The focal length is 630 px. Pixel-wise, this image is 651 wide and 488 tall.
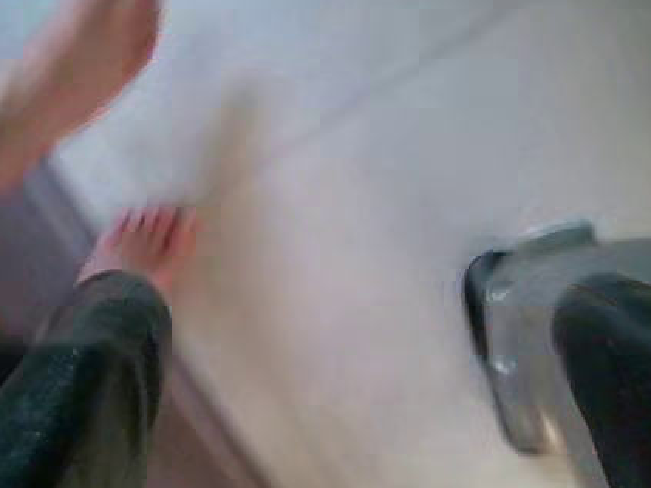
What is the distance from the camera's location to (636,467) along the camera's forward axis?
0.257ft

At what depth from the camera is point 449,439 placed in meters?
0.618

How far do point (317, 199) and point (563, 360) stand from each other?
0.495 meters

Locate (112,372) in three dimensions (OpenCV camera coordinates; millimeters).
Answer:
(-24, 15, 71)

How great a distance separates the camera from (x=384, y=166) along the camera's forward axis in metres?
0.580

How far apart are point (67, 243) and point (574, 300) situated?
60.8 centimetres

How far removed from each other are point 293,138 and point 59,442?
53.8 cm

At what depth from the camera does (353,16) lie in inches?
22.30

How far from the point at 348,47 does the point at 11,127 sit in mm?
289

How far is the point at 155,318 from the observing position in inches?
3.62

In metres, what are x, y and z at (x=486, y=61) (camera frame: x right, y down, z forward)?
(0.140, -0.159, 0.560)

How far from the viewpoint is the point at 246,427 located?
646 millimetres

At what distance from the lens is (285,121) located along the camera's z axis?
1.918 feet

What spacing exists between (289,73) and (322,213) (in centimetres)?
13.0

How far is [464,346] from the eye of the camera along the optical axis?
0.595 m

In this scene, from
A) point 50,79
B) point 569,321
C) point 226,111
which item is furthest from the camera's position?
point 226,111

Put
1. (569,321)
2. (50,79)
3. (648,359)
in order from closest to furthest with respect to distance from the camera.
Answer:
(648,359) < (569,321) < (50,79)

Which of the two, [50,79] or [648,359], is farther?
[50,79]

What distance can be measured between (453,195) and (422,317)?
0.117 metres

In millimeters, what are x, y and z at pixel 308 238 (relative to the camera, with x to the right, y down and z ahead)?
(-16, -5, 599)

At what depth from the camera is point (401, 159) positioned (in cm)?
57.8

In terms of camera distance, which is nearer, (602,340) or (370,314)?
(602,340)

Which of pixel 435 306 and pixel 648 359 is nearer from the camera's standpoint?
pixel 648 359
